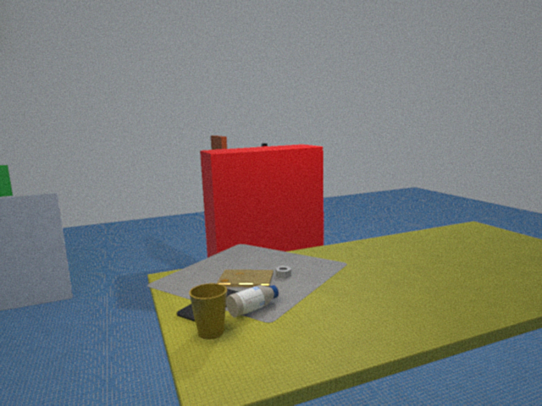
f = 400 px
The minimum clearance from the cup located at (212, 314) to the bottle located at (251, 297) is 1.5in.
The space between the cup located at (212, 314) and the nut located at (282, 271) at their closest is 10.9in.
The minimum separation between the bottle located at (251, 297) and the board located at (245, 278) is 2.6in.
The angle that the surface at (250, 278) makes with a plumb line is 90°.
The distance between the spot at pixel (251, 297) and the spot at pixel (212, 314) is 4.9in.
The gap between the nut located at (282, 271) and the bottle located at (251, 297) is 5.0in.
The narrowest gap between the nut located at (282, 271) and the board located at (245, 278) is 0.3in.
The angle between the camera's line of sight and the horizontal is 12°.
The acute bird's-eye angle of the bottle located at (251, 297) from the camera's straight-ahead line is 53°.
